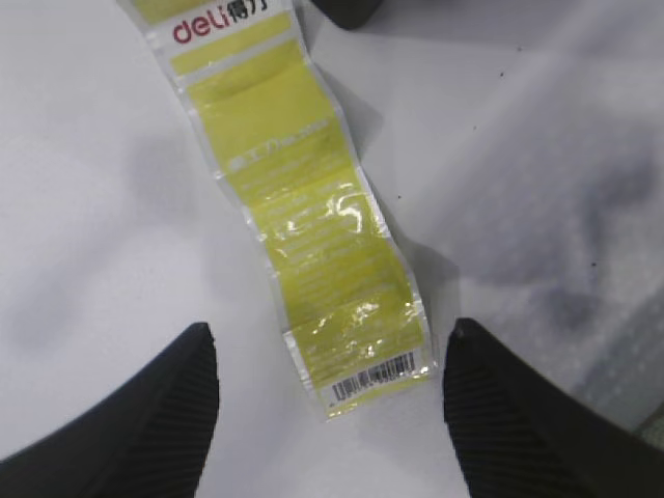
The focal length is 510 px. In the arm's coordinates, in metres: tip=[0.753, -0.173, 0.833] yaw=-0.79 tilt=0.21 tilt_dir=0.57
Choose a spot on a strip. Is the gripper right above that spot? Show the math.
Strip: at (312, 229)
Spot straight below the gripper: (322, 296)
Error right in the image ≈ -0.002 m
Error up in the image ≈ 0.019 m
Image right, in the arm's axes = (cos(yaw), sin(yaw)) = (cos(-0.79), sin(-0.79)) = (0.704, -0.710)
Image up, in the arm's axes = (-sin(yaw), cos(yaw)) = (0.710, 0.704)
Move = error right · image right + error up · image up = -0.002 · (0.704, -0.710) + 0.019 · (0.710, 0.704) = (0.012, 0.015) m
New position = tip + move = (0.753, -0.173) + (0.012, 0.015) = (0.765, -0.158) m
Distance to move = √(0.012² + 0.015²) = 0.019 m
Lined up (within 0.02 m)? 0.019 < 0.02, so yes
